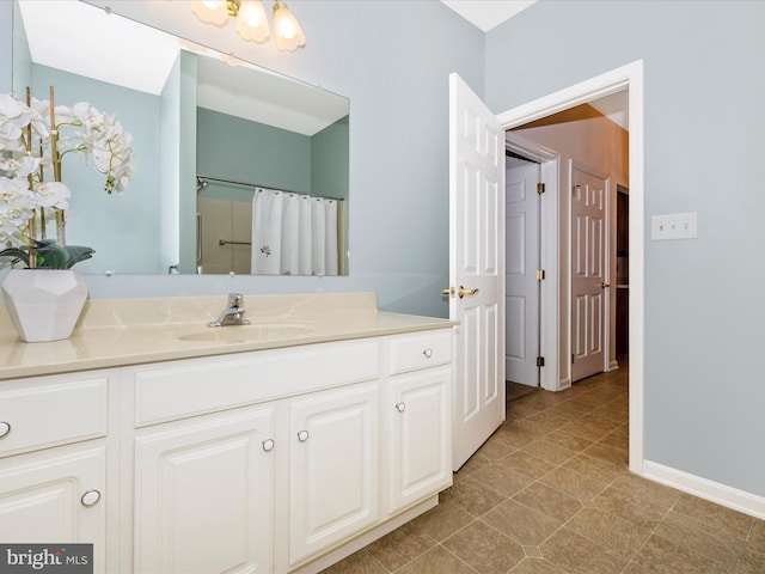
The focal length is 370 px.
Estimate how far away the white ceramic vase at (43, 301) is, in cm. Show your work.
Endpoints: (3, 297), (88, 297)
Physical size ≈ 22.0 cm
Size in pixels = 88 - 3 = 85 px
Distance from the camera = focal length * physical size / size in pixels = 370 * 22.0 / 85 = 95.8 cm
